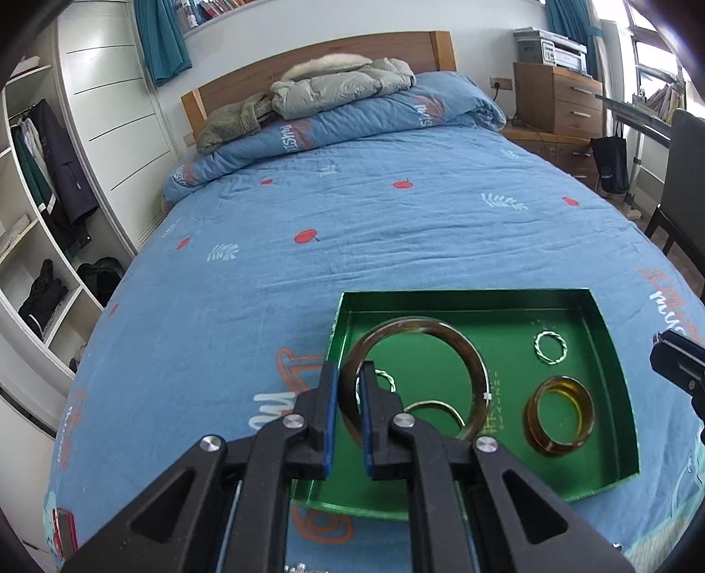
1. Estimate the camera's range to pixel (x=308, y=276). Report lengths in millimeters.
385 millimeters
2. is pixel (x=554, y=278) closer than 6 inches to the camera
No
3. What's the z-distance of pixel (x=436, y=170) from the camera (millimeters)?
588 millimeters
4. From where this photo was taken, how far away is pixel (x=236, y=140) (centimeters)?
91.5 centimeters
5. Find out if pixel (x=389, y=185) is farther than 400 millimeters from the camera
Yes
